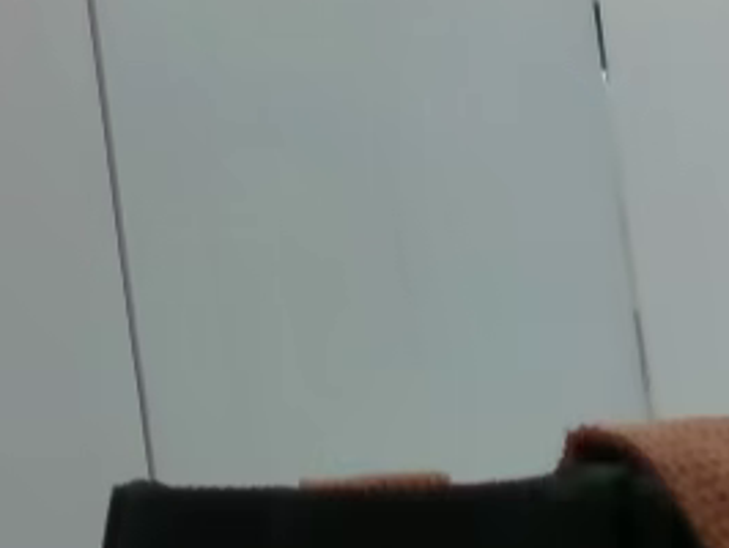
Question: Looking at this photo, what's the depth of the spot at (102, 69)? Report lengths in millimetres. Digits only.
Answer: 675

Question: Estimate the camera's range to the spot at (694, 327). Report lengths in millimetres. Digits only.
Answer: 933

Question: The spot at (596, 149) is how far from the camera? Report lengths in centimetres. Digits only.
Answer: 94.4

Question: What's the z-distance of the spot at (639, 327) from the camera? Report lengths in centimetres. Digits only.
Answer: 94.4

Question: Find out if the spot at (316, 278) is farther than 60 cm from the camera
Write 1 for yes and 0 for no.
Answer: 1

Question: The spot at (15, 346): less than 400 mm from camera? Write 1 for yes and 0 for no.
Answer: 0

